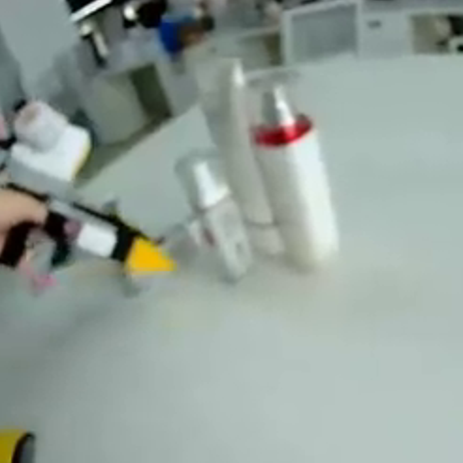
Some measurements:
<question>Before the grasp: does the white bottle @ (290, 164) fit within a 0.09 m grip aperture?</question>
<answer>yes</answer>
